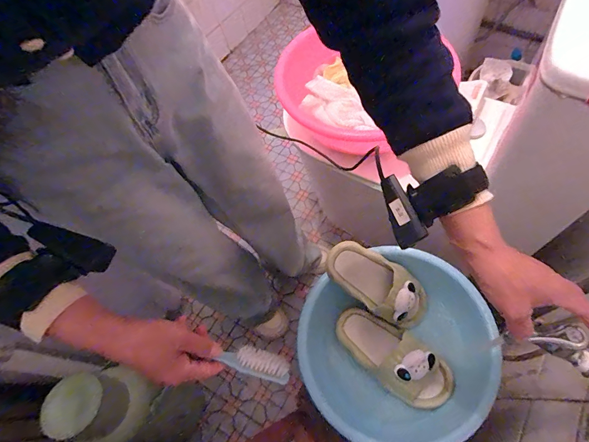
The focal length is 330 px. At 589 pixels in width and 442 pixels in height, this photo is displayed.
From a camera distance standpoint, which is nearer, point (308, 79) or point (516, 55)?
point (308, 79)

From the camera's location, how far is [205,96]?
493mm

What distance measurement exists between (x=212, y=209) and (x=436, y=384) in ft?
1.749

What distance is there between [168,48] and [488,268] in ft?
1.416

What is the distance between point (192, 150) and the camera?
54.1 cm

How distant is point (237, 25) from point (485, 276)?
1.701 metres

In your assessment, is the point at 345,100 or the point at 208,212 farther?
the point at 345,100

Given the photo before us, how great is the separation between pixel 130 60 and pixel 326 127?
1.196ft

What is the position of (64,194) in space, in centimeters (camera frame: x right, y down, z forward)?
(-27.0, -3.2, 42.6)

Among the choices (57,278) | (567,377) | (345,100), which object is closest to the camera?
(57,278)

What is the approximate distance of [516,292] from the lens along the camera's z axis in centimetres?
26.0

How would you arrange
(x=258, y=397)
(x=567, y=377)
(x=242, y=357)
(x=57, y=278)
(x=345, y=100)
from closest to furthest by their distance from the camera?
(x=57, y=278) → (x=242, y=357) → (x=567, y=377) → (x=345, y=100) → (x=258, y=397)

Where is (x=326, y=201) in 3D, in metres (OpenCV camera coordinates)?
(0.122, -0.072, 1.207)

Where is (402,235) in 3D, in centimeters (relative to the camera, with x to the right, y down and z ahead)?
(10.5, 1.4, 30.8)

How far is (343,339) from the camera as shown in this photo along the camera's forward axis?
2.119 ft

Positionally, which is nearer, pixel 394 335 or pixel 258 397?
pixel 394 335

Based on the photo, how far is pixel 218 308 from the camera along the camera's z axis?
0.804m

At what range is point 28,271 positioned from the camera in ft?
1.089

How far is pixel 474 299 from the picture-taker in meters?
0.566

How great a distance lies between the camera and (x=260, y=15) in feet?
5.365

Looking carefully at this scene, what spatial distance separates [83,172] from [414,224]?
39.0cm

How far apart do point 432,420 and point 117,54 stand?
0.717 meters

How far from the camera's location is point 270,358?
411 millimetres
